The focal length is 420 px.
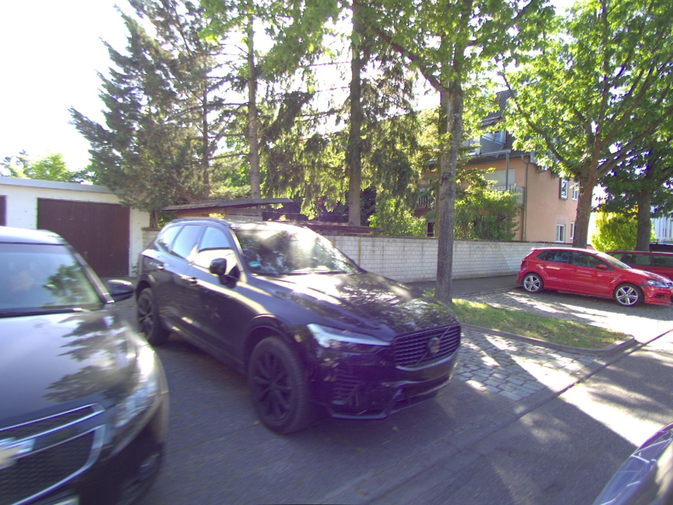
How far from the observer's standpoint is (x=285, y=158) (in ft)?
43.9

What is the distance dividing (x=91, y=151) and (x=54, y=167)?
888 cm

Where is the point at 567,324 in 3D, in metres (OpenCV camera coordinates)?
(4.11, 1.24, 7.79)

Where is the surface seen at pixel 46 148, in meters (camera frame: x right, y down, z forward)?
(-12.59, -4.35, 17.29)

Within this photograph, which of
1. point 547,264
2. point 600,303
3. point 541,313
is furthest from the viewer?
point 547,264

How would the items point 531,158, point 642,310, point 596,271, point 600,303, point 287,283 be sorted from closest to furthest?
point 287,283, point 642,310, point 600,303, point 596,271, point 531,158

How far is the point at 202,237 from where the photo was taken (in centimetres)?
467

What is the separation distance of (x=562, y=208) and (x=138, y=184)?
28.2 m

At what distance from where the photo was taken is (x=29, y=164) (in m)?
16.4

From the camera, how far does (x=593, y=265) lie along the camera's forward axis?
12323 mm

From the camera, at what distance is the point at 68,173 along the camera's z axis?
16.9 meters

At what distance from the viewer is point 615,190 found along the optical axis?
21.8 meters

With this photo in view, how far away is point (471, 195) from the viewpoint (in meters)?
16.3

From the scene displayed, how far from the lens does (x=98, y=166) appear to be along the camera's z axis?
1026 centimetres

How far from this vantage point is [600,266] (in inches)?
481

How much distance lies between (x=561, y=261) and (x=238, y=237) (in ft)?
37.9

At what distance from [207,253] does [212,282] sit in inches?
20.0

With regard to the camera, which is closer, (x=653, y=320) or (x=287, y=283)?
(x=287, y=283)

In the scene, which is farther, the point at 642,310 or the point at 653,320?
the point at 642,310

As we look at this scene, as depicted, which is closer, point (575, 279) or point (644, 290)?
point (644, 290)

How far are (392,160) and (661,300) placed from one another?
7807 millimetres

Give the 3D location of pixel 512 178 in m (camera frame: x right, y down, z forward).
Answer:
(10.93, -4.46, 26.90)

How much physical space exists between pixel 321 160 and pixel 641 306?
9816 mm
